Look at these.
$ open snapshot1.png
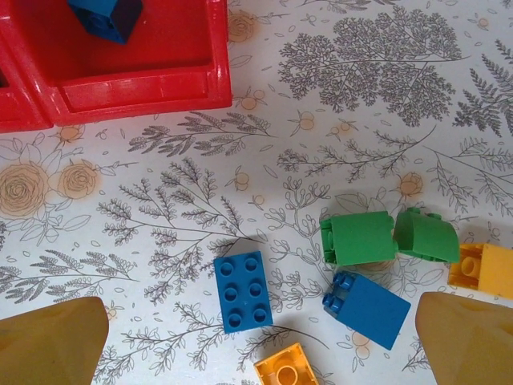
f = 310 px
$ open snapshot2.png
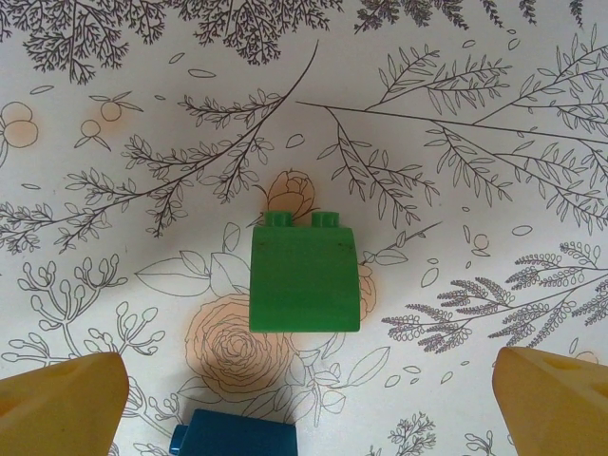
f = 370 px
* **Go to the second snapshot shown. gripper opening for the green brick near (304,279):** 31mm.
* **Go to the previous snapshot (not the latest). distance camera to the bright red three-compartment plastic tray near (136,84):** 199mm.
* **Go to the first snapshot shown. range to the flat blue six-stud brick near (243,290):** 202mm.
